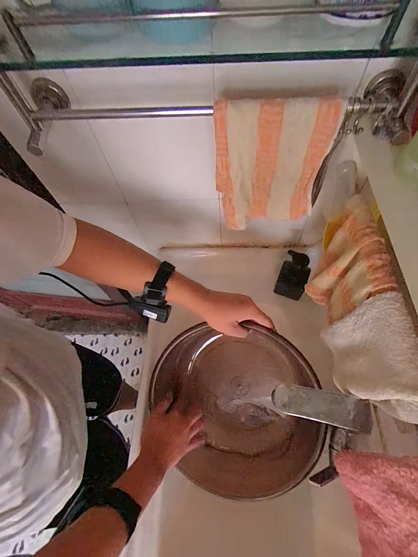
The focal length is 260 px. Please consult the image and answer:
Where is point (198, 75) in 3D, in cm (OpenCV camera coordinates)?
(-1.4, -26.9, 34.7)

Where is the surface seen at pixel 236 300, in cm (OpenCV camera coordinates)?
(4.9, 3.9, 45.4)

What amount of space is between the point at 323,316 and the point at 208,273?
1.016ft

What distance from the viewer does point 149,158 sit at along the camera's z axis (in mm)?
463

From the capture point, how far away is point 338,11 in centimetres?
23.3

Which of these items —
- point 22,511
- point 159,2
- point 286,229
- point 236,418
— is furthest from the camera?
point 286,229

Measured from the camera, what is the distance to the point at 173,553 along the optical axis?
0.460m

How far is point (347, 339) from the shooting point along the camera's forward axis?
36.3 centimetres

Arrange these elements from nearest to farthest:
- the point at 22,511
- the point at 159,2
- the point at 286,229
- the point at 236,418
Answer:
the point at 159,2, the point at 22,511, the point at 236,418, the point at 286,229

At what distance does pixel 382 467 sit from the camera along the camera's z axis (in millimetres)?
288

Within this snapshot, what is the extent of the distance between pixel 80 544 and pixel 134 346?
1015 millimetres

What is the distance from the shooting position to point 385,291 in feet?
0.998

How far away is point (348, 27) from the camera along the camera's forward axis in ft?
0.777

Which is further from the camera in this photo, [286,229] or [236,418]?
[286,229]

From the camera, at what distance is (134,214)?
0.609 m

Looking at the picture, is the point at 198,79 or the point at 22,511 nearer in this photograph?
the point at 198,79

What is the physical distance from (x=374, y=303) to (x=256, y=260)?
398mm

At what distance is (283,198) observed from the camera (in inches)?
17.28

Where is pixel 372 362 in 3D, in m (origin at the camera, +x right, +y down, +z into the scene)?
(0.197, 0.101, 0.304)

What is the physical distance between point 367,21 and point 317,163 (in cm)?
15.1

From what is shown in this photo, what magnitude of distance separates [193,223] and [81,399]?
0.455m

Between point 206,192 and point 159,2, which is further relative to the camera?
point 206,192

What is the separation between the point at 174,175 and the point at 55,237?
0.791ft
